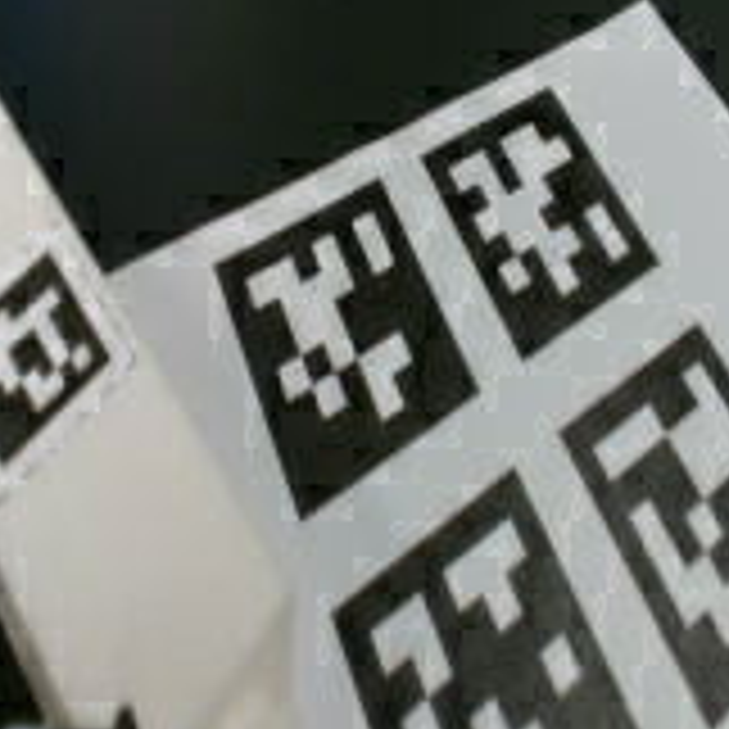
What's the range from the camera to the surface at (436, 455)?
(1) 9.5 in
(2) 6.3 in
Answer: 2
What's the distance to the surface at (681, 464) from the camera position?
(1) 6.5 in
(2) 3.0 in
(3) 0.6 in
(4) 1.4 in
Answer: 1
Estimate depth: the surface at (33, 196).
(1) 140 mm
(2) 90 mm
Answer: 1
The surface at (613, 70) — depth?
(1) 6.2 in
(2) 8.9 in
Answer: 2
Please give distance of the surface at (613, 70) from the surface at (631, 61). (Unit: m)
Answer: 0.008 m
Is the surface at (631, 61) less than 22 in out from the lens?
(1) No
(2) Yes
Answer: 2
